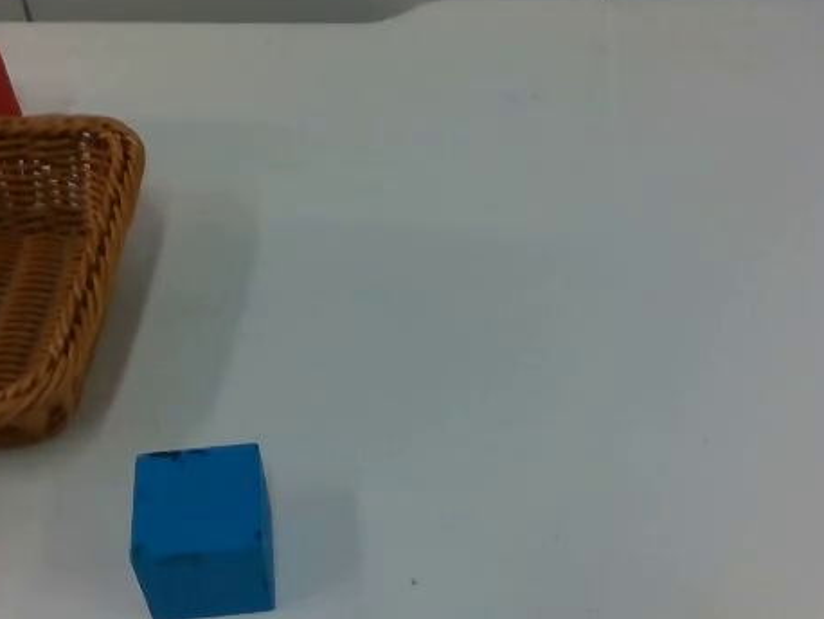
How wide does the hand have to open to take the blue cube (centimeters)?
Just about 5.1 cm.
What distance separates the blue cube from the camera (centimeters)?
Close to 40.4 cm.
